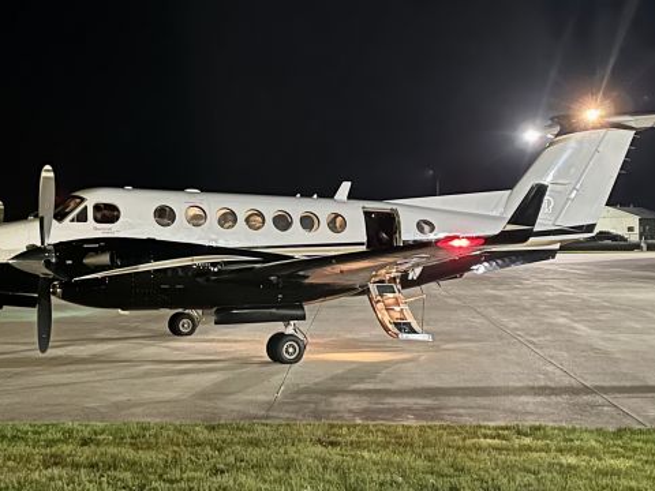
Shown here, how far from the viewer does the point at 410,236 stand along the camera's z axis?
13636 mm

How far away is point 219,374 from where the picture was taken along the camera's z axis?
10.3 metres

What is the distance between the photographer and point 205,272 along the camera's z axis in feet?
37.2

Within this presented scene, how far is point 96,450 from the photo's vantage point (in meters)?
6.19

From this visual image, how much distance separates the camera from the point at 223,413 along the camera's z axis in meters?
7.85

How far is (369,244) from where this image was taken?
13197 mm

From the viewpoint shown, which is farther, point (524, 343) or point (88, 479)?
point (524, 343)

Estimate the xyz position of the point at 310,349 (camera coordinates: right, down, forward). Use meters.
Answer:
(-0.32, 1.96, 12.76)

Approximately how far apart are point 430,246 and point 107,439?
5207mm

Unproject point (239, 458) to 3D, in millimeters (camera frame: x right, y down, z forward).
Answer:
(-768, 1865, 5940)

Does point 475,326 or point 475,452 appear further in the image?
point 475,326

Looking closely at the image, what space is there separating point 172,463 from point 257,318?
561 centimetres

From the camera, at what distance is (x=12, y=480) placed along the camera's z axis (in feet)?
17.7

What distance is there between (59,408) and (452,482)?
5.00 metres

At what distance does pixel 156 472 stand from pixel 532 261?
10274 millimetres

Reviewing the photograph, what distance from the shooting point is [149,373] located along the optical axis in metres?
10.4

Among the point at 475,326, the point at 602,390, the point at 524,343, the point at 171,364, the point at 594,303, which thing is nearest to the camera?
the point at 602,390

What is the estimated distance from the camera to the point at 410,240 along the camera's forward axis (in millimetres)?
13597

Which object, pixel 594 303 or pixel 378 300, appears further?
pixel 594 303

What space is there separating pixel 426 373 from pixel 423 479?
16.3ft

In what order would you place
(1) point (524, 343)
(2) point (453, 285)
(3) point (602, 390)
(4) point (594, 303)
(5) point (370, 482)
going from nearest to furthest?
(5) point (370, 482) → (3) point (602, 390) → (1) point (524, 343) → (4) point (594, 303) → (2) point (453, 285)

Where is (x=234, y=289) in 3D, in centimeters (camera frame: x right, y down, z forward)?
(-157, 75, 1143)

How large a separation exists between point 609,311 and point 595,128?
20.5 ft
